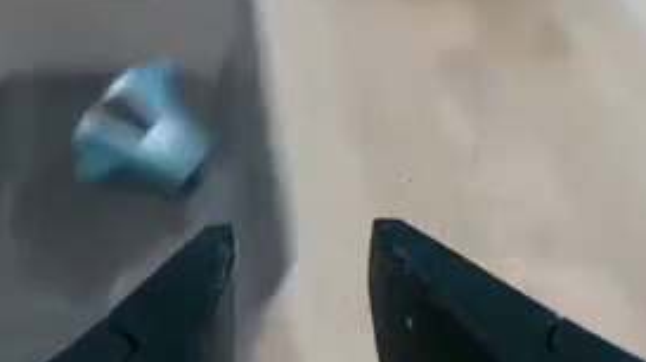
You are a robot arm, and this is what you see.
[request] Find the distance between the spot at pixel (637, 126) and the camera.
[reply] 40.7 centimeters
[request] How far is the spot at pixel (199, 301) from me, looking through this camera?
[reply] 7.8 centimeters
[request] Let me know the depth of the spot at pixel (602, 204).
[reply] 37.1 centimeters
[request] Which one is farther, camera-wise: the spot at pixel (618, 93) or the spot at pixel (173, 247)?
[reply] The spot at pixel (618, 93)
